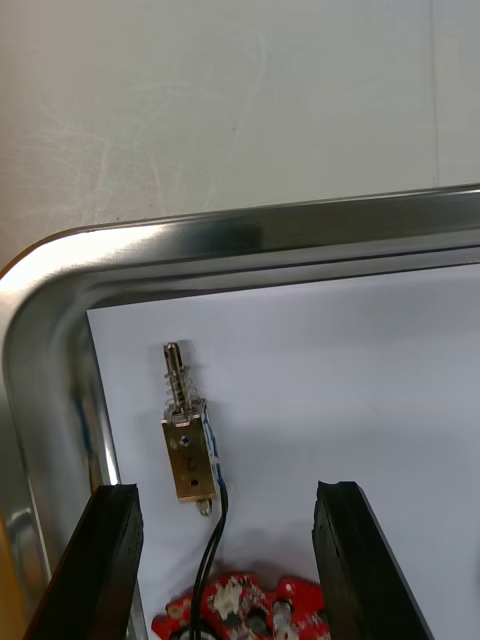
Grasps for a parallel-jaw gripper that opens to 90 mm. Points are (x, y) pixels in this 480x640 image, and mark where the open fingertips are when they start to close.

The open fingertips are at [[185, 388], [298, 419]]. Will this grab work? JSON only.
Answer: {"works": false, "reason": "finger_hits_object"}

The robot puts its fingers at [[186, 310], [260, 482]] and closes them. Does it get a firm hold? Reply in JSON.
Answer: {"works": false, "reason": "slips"}

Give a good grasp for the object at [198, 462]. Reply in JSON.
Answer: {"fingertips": [[135, 424], [239, 404]]}

